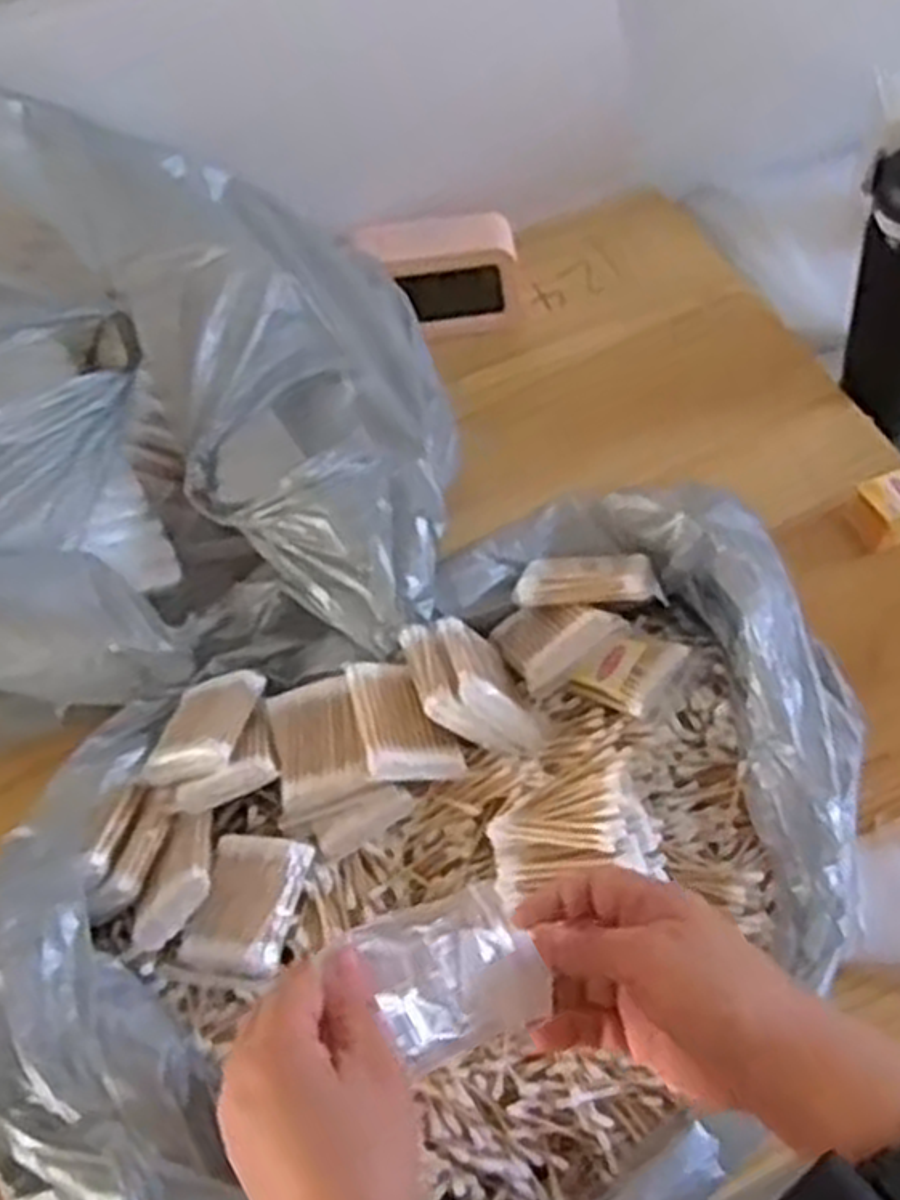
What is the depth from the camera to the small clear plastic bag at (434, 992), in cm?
51.3
